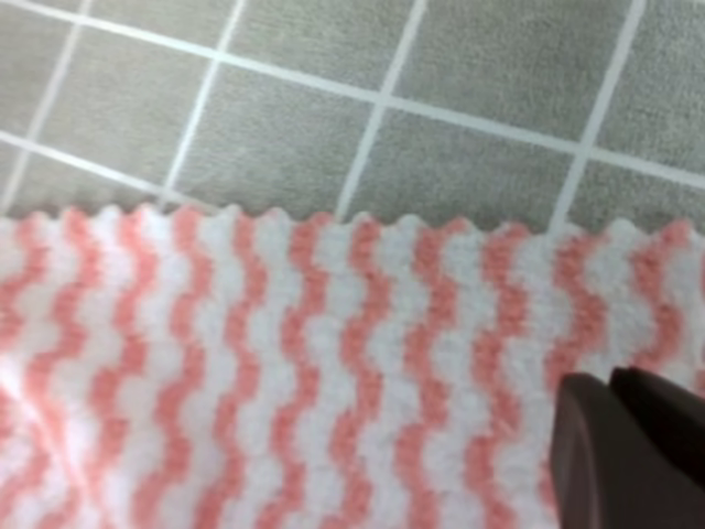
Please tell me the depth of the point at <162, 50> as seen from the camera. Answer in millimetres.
Approximately 209 millimetres.

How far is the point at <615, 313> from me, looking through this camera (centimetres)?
Approximately 15.5 centimetres.

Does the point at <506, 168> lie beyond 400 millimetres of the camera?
No.

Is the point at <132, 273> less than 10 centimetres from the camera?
No.

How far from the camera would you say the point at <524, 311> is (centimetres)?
Approximately 16.2 centimetres.

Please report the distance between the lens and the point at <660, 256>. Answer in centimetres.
Approximately 15.3 centimetres.

